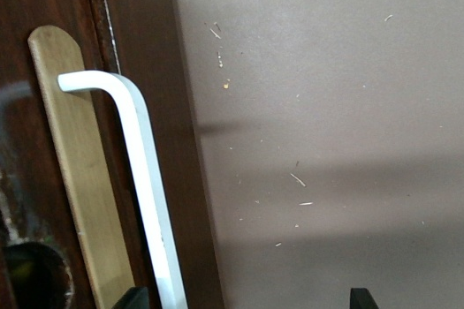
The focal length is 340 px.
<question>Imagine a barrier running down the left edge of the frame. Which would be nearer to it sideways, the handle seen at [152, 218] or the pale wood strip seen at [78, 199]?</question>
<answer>The pale wood strip.</answer>
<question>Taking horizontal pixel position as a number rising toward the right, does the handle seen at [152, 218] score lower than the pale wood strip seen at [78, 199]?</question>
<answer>No.</answer>
